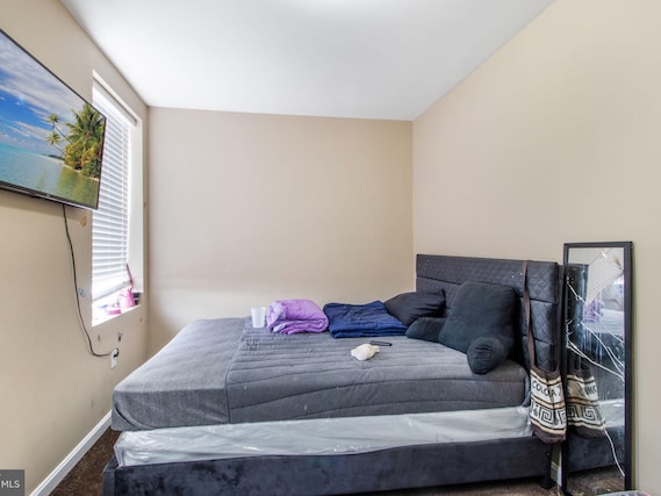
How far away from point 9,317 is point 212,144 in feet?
7.31

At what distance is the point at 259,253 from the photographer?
3178 millimetres

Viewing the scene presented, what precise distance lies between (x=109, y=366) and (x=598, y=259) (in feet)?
10.4

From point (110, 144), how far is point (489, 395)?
3271 mm

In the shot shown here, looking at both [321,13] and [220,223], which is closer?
[321,13]

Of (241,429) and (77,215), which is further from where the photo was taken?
(77,215)

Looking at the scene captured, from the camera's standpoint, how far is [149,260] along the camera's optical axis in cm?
298

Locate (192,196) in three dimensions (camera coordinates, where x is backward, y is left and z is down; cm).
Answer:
(-306, 141, -52)

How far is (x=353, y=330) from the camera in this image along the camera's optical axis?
234cm

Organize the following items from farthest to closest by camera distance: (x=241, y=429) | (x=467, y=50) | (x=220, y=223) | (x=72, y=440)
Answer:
(x=220, y=223), (x=467, y=50), (x=72, y=440), (x=241, y=429)

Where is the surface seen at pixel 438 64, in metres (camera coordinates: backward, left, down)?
(-2.37, -0.80, -1.38)

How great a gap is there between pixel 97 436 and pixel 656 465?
3.06m

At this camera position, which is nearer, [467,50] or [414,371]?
[414,371]

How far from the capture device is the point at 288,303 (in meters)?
2.68

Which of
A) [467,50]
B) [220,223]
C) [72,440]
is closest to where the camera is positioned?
[72,440]

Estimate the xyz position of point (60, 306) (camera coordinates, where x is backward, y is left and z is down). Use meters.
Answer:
(-1.70, 1.55, 0.33)

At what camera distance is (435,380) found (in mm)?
1657

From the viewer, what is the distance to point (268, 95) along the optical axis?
280cm

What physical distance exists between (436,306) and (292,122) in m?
2.29

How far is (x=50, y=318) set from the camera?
63.5 inches

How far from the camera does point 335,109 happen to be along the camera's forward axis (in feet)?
10.2

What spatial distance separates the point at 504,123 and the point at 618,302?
130cm

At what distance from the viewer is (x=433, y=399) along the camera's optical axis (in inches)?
64.3
